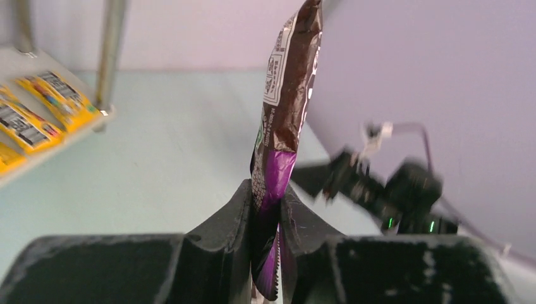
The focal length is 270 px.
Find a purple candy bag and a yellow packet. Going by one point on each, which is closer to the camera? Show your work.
Purple candy bag: at (291, 72), depth ~ 9.8 cm
Yellow packet: at (69, 106), depth ~ 44.5 cm
Compare the depths: 9.8 < 44.5
Closer to the camera: purple candy bag
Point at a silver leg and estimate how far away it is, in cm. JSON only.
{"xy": [23, 36], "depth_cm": 46.0}
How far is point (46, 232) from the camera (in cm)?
41.6
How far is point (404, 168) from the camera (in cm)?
39.9
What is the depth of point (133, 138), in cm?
57.7
